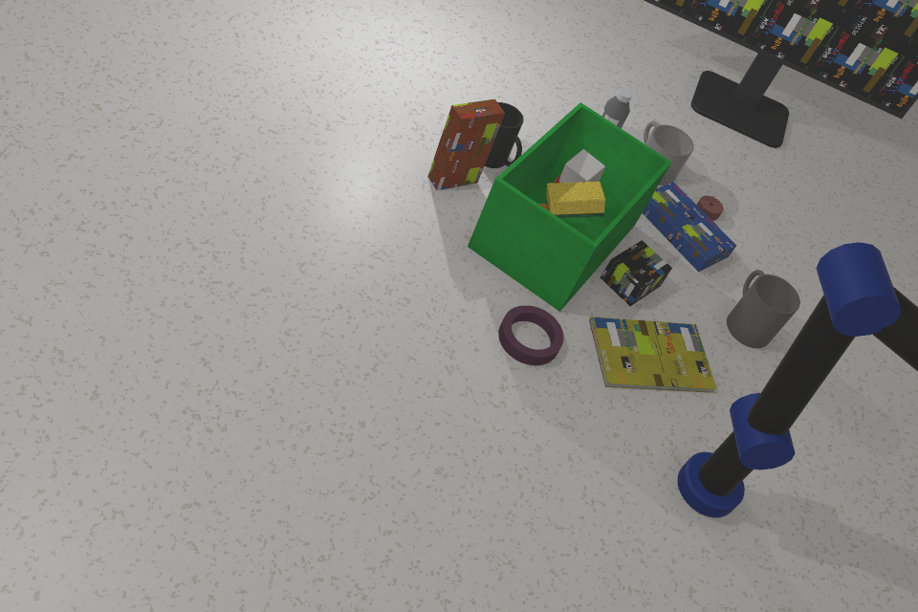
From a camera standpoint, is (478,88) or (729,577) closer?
(729,577)

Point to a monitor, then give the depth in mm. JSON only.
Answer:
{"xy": [811, 45], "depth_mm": 2074}

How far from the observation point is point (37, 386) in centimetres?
136.1

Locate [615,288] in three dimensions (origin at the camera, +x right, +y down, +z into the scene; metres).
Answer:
(0.279, -0.032, 1.767)

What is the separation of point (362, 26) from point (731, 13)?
77.5 cm

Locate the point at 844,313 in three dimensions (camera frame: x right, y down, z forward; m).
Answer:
(0.447, 0.008, 1.145)

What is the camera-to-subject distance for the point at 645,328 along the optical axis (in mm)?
1722

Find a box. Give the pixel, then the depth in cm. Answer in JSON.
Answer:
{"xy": [466, 143], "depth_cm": 174.1}

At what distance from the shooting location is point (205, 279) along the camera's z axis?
5.081ft

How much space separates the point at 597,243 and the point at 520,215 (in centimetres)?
13.7

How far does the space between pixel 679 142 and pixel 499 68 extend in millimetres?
410

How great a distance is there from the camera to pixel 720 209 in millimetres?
1963

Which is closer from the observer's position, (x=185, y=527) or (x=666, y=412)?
(x=185, y=527)

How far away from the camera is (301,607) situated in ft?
4.162

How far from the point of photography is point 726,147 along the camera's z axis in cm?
213.5

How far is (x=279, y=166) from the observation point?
68.64 inches

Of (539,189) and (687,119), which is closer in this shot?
(539,189)

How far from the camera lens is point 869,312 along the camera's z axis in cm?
114.4

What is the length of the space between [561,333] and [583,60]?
812mm
